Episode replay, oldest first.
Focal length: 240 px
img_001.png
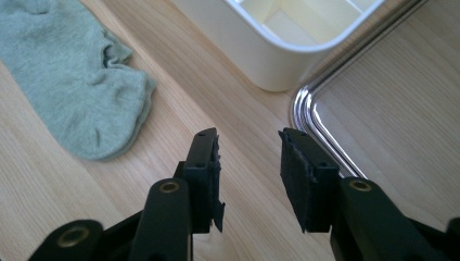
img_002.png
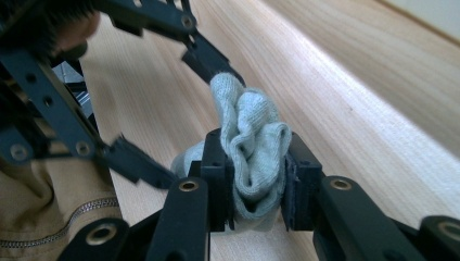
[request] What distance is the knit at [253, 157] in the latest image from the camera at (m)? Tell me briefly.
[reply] About 0.078 m from the camera.
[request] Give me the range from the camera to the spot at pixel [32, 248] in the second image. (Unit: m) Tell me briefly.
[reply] About 0.191 m from the camera.
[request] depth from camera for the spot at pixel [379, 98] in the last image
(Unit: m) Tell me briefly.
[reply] Approximately 0.126 m.
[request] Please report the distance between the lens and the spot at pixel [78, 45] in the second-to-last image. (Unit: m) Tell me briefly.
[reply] Estimated at 0.185 m.
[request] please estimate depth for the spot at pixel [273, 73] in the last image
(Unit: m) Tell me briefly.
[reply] Close to 0.155 m.
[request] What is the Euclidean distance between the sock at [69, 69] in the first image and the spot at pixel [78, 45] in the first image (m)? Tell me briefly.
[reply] Looks like 0.021 m.
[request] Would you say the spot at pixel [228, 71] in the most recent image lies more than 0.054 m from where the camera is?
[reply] Yes
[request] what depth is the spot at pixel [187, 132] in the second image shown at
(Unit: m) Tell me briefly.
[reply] 0.165 m.
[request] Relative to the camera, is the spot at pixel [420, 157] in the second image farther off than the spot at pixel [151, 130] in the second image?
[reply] No
